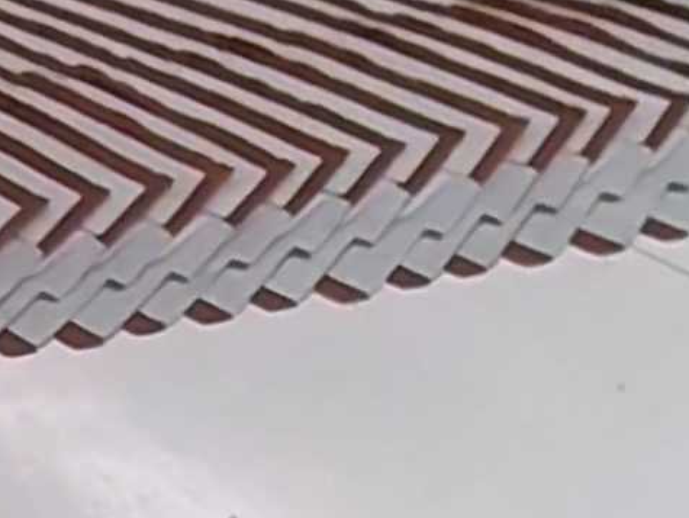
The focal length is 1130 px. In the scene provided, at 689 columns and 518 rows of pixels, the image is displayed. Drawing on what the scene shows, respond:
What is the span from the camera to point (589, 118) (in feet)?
1.692

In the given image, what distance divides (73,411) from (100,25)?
0.240 metres

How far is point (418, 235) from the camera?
0.475 meters

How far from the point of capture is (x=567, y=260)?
472 millimetres

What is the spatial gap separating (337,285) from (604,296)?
0.344 ft

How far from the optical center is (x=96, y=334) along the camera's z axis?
44.2 centimetres

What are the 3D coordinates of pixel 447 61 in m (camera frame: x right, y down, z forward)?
(0.047, -0.093, 0.550)

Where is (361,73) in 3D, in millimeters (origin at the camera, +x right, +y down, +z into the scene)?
(7, -87, 541)

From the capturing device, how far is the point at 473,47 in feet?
1.831

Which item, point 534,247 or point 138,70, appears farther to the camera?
point 138,70

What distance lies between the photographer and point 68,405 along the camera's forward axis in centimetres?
42.2

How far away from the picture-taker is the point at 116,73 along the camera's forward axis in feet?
1.789

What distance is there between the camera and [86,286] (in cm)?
45.6

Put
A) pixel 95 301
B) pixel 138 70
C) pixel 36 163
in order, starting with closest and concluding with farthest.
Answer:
pixel 95 301 < pixel 36 163 < pixel 138 70

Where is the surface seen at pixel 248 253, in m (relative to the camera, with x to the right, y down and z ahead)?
(-0.040, -0.002, 0.468)

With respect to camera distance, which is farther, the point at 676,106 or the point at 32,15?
the point at 32,15

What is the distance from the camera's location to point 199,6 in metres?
0.575

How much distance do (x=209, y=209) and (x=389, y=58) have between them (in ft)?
0.418

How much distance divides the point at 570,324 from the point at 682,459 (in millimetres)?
68

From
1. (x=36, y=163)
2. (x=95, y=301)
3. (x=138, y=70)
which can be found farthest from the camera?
(x=138, y=70)

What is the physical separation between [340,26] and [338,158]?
0.100 m

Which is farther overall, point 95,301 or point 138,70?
point 138,70

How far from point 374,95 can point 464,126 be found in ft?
0.149
